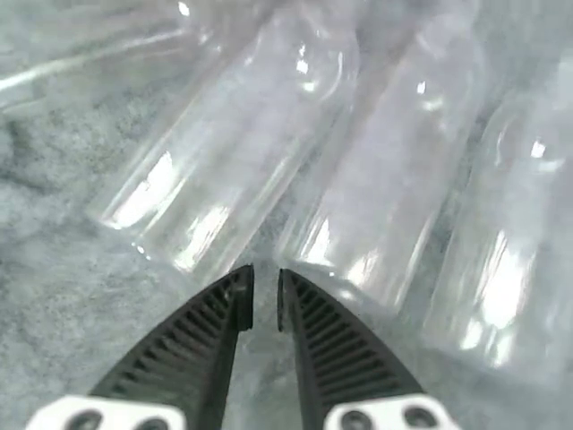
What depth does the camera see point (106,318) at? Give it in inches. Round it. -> 6 in
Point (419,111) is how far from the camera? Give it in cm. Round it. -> 17 cm
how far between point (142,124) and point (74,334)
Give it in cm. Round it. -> 8 cm
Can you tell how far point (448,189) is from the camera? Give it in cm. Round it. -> 16 cm
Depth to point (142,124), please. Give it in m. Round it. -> 0.16 m
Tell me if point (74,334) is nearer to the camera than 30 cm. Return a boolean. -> true
